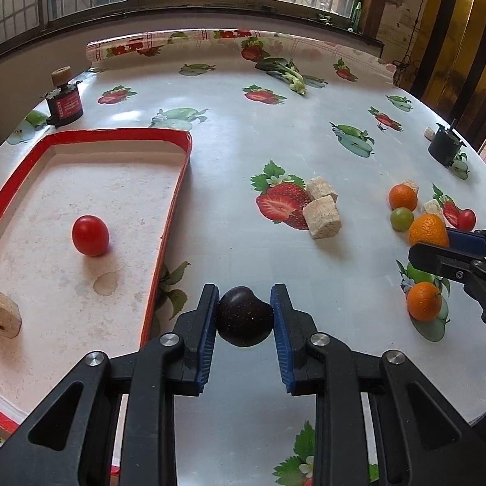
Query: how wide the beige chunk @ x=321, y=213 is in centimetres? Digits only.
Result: 2.9
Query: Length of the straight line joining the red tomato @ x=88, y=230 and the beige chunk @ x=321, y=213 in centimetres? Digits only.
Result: 18.6
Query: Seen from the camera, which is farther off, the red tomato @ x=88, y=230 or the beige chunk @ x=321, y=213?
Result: beige chunk
